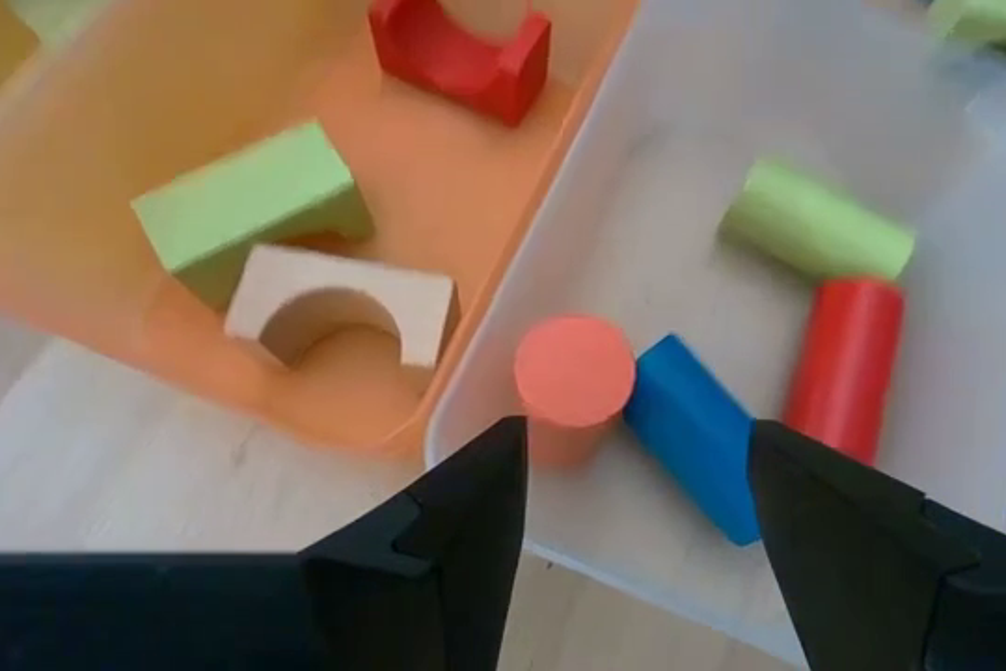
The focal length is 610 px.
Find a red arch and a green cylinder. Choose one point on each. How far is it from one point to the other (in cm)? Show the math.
Red arch: at (459, 49), depth ~ 23.4 cm
Green cylinder: at (815, 220), depth ~ 21.0 cm
Gap across the image ~ 14.7 cm
Depth gap = 23.4 - 21.0 = 2.4 cm
Total distance = sqrt(gap across the image**2 + depth gap**2) = sqrt(14.7**2 + 2.4**2) = 14.9 cm
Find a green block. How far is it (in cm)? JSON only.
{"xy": [248, 198], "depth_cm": 18.3}
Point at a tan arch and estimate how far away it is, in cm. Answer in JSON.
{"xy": [336, 310], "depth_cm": 18.8}
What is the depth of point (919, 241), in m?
0.22
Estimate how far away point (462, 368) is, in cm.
13.7
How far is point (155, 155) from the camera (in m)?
0.19
